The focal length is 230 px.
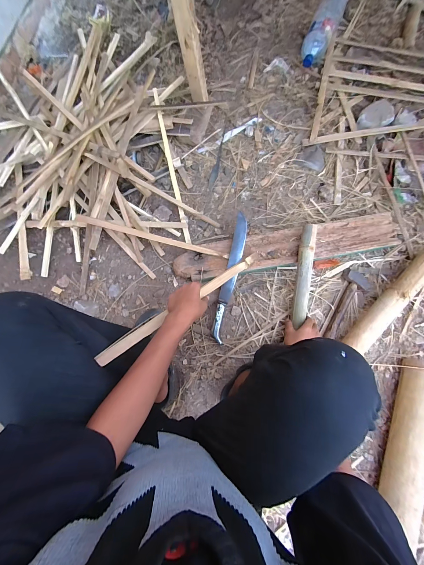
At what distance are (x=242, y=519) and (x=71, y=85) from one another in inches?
43.51

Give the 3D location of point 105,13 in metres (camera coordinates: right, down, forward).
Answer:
(-0.386, -0.972, 0.838)

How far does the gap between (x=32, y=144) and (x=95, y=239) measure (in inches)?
13.89

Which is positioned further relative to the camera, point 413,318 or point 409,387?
point 413,318

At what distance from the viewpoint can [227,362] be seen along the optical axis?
71.8cm

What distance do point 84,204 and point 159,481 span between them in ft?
2.499

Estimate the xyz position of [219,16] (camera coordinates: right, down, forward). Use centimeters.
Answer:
(3.0, -102.4, 89.5)

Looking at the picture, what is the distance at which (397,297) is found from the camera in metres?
0.649

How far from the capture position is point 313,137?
0.790 meters

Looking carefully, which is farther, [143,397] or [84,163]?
[84,163]

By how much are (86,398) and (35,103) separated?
3.010 feet

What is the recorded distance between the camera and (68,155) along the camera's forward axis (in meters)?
0.666

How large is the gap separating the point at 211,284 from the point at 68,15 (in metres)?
1.144

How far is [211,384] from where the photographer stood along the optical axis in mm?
704

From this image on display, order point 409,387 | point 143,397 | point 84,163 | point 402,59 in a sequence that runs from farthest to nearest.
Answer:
point 402,59, point 84,163, point 409,387, point 143,397

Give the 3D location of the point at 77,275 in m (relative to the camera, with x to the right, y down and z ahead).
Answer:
(-0.447, -0.023, 0.770)

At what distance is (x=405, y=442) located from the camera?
0.585m

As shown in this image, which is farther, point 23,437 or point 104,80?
point 104,80

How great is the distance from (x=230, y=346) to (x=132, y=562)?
0.551 meters

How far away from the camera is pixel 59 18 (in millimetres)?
849

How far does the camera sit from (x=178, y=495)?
25.8 centimetres

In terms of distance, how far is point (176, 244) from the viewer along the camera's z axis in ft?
2.413

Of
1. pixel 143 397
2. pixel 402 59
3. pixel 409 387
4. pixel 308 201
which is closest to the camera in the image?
pixel 143 397
